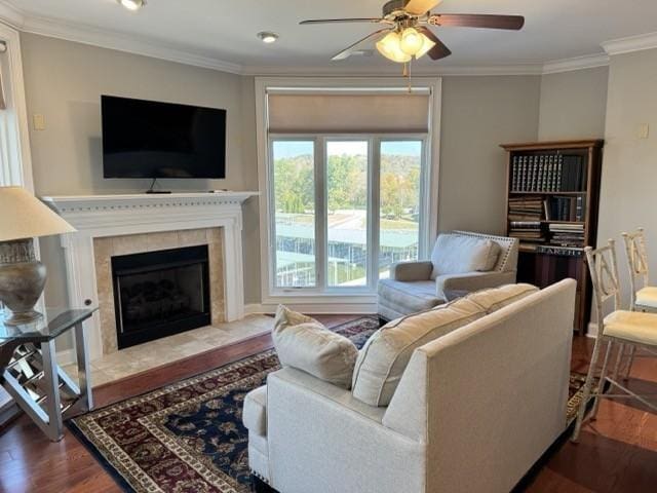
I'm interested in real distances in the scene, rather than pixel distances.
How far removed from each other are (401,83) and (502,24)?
229 cm

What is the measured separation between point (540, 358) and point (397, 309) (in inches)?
75.6

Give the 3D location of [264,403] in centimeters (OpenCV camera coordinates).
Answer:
(-28, 68, 192)

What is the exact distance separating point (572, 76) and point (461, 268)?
7.15ft

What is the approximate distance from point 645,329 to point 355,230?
9.53 feet

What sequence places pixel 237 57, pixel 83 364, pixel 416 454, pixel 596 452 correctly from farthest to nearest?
pixel 237 57, pixel 83 364, pixel 596 452, pixel 416 454

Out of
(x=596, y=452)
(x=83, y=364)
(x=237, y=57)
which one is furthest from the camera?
(x=237, y=57)

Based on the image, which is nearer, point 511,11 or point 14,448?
point 14,448

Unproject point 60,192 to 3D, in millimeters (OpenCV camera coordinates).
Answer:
(-2034, -408, 3359)

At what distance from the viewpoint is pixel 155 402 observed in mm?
2861

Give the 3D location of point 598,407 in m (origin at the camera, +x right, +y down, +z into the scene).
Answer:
(1.70, 1.01, 2.79)

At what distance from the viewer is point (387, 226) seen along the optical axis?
4.77 metres

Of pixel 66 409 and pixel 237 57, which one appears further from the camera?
pixel 237 57

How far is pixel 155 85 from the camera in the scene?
12.6 ft

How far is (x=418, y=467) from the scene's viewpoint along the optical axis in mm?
1378

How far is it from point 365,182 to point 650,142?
2.48m

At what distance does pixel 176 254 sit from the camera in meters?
4.11

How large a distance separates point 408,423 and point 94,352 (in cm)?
306

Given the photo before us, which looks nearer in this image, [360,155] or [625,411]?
[625,411]

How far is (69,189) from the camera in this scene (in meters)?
3.41

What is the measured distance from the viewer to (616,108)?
3748mm

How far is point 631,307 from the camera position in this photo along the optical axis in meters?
2.91

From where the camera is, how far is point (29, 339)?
7.84ft
